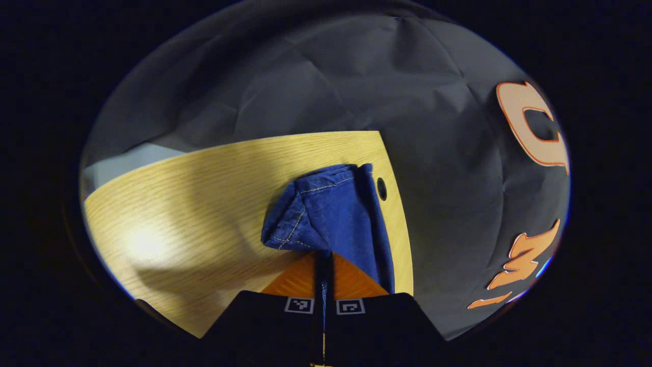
Determine whether the wooden table seen at (203, 193) is located at a distance greater than 4 centimeters from the camera. Answer yes or no.
Answer:
yes
For this image, determine the depth of the spot at (346, 98). Answer in centimeters.
Answer:
38.8 centimeters
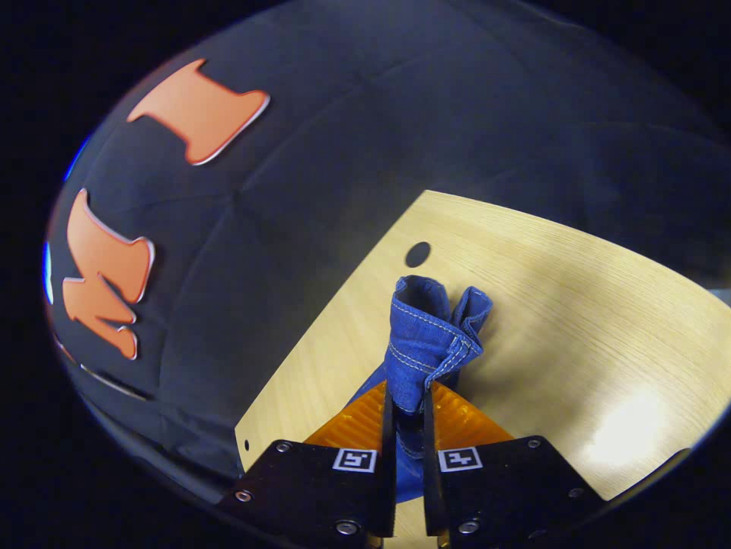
Determine whether the spot at (394, 203) is located at a distance greater than 30 centimeters from the camera. Answer yes or no.
Answer:
yes
For this image, determine the depth of the wooden table seen at (598, 304). Answer in centimeters.
Answer:
15.1 centimeters
